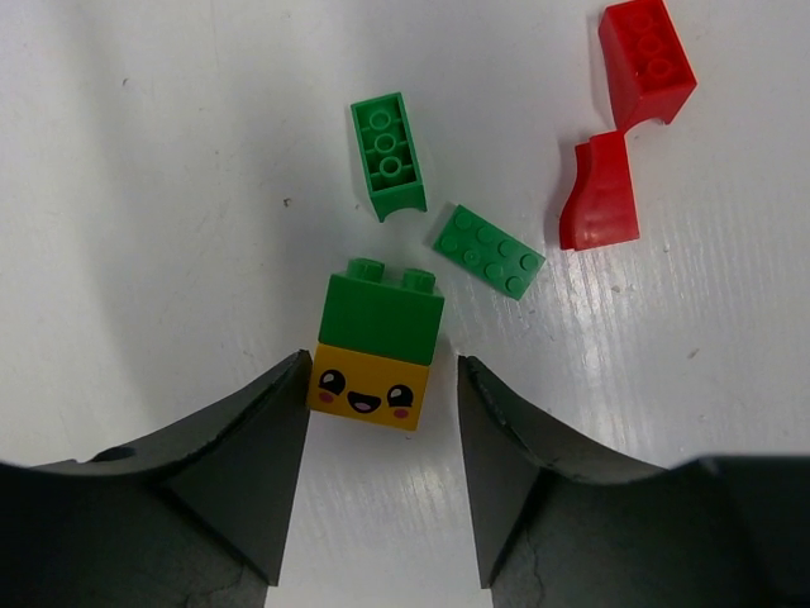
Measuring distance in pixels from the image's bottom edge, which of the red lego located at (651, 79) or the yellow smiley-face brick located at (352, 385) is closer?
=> the yellow smiley-face brick
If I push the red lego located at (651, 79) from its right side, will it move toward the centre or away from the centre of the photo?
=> toward the centre
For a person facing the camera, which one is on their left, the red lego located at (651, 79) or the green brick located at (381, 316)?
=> the red lego
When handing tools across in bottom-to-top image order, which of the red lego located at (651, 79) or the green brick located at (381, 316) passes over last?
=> the red lego
